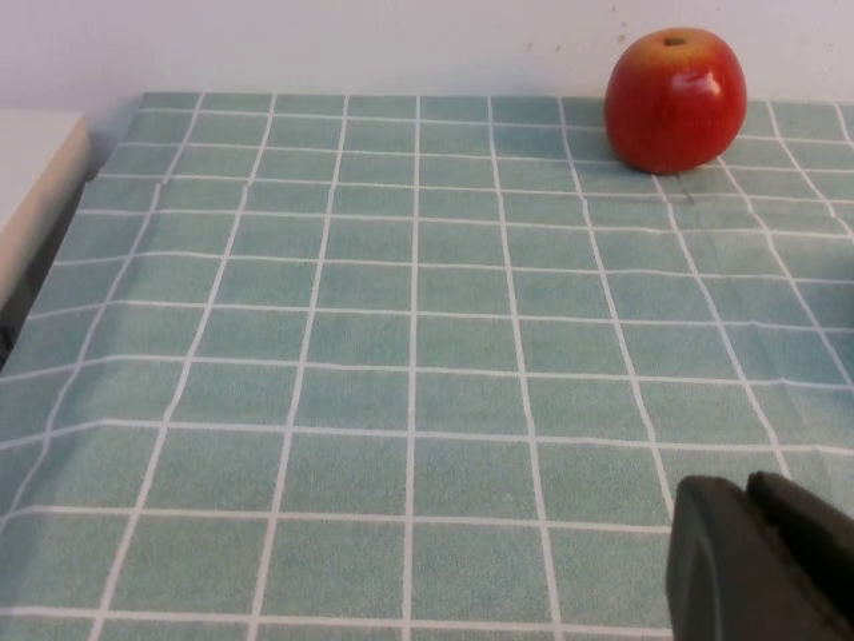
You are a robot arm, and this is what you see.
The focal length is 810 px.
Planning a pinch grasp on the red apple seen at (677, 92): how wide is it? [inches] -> About 3.3in
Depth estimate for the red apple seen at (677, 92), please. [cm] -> About 47.9cm
